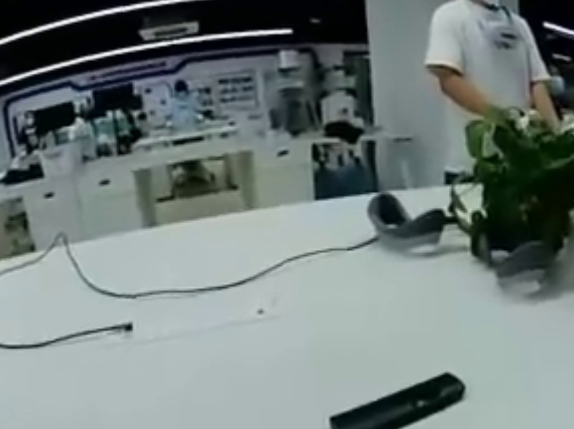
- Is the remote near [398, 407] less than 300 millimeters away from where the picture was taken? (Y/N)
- N.
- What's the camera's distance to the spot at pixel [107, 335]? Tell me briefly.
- About 577 millimeters from the camera.
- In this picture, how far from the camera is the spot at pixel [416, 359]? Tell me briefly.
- It's 464 millimeters away.
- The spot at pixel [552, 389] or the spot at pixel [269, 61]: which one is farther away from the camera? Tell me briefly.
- The spot at pixel [269, 61] lies farther out.
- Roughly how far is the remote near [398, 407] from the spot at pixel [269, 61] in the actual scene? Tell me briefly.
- ~5020 millimeters
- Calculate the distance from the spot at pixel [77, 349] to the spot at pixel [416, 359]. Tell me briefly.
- They're about 469 millimeters apart.
